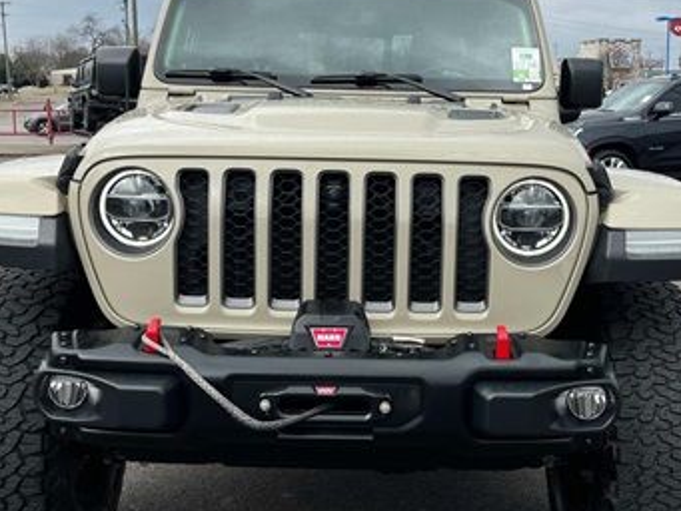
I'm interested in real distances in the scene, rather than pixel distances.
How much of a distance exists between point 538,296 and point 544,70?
5.10 ft

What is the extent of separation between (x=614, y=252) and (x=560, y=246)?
0.14 m

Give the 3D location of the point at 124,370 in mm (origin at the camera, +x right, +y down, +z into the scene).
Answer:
(-530, 283, 2487)

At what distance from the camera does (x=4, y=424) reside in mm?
2777

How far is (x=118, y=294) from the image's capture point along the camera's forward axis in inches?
107

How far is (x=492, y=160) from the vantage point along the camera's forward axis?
262 cm

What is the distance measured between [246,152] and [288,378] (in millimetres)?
611

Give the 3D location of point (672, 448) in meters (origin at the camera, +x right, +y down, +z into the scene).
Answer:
(0.90, 0.52, 2.69)

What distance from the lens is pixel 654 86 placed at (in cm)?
1429

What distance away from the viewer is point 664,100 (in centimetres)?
1379

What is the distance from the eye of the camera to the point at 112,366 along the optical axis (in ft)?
8.16

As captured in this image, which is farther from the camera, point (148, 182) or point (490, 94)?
point (490, 94)

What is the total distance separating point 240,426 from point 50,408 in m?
0.49

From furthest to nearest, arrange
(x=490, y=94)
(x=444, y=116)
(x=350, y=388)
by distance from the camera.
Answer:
(x=490, y=94)
(x=444, y=116)
(x=350, y=388)

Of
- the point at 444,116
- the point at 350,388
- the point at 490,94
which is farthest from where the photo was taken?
the point at 490,94

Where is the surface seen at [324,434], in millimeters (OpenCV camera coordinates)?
(-39, 443, 2483)

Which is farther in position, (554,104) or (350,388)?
(554,104)

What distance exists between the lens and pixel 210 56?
3956 millimetres

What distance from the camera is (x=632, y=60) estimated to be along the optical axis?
68197mm

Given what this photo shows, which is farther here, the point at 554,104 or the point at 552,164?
the point at 554,104

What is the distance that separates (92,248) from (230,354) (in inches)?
20.4

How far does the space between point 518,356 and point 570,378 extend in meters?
0.14

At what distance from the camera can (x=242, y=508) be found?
3.71 metres
